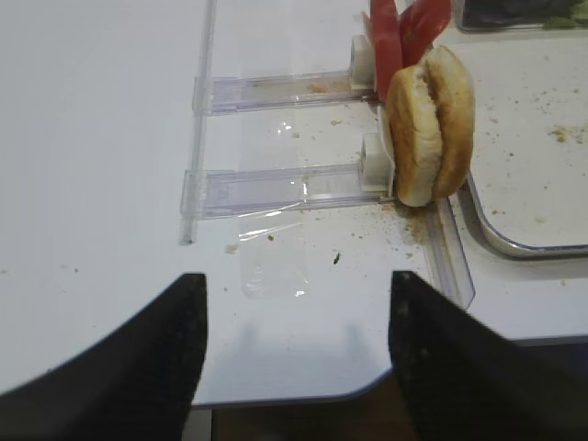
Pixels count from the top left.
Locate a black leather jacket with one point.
I can't find the black leather jacket in this picture.

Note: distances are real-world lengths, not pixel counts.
How far is the spot at (111, 248) from the spot at (154, 171)? Tell me briefly.
It comes to 6.8 centimeters.

Estimate the camera's range to the spot at (470, 202). Tell me briefly.
31.6 centimeters from the camera.

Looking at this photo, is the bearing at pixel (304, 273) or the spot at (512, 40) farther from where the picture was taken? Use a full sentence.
I'd need a view that shows the bearing, and this one doesn't.

Guess how far the bun halves at pixel (431, 124) is from the lens. Tell me briefly.
About 24.9 centimeters from the camera.

